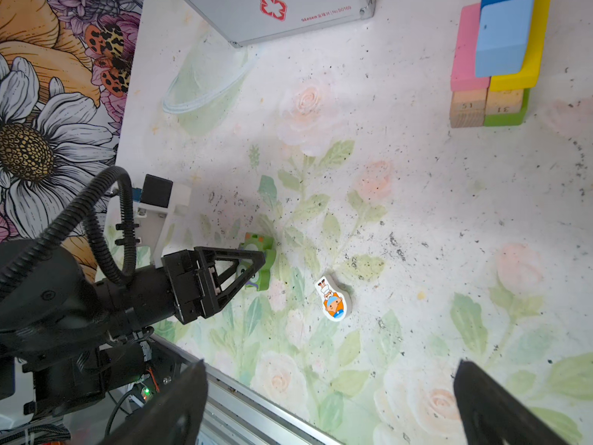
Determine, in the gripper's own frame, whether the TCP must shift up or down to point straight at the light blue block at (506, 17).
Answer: up
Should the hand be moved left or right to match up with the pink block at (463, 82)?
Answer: right
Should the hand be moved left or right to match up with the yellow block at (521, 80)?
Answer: right
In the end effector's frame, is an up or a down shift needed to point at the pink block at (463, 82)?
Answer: up
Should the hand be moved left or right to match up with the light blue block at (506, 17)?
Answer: right
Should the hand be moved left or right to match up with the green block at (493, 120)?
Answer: right
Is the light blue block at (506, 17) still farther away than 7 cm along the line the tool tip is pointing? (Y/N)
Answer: Y
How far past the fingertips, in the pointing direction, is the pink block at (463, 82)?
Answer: 7 in
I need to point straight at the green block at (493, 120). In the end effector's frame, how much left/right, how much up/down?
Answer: right by 6 in, up by 3 in
